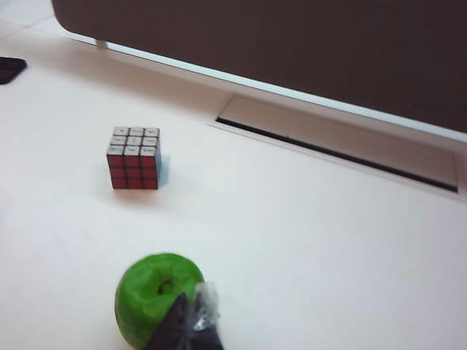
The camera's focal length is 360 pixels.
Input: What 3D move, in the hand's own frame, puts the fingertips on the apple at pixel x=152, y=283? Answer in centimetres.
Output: Left by 5.4 cm, then down by 15.8 cm, then forward by 13.4 cm
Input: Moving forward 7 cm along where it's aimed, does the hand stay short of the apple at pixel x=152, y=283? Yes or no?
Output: Yes
